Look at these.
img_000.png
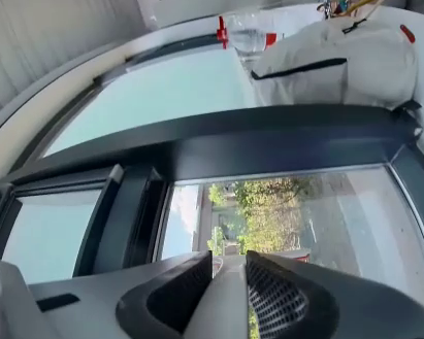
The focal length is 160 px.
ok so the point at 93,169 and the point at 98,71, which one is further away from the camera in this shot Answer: the point at 98,71
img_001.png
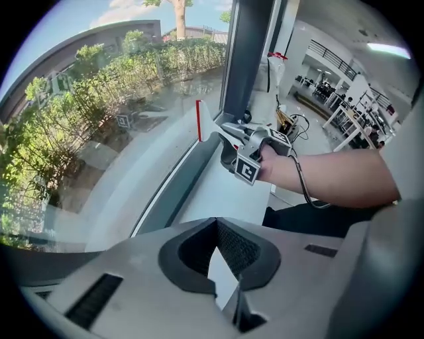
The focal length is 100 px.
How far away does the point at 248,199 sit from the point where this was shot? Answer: 36.2 centimetres
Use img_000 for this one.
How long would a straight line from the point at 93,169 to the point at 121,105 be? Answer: 66.5 centimetres
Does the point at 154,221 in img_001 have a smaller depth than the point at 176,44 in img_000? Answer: yes
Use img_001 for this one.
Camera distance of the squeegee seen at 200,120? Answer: 29.9 centimetres
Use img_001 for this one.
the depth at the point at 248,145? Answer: 21.5 centimetres
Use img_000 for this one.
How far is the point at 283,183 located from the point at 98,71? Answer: 266.9 centimetres
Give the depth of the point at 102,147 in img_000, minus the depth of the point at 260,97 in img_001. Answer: -15.1 centimetres
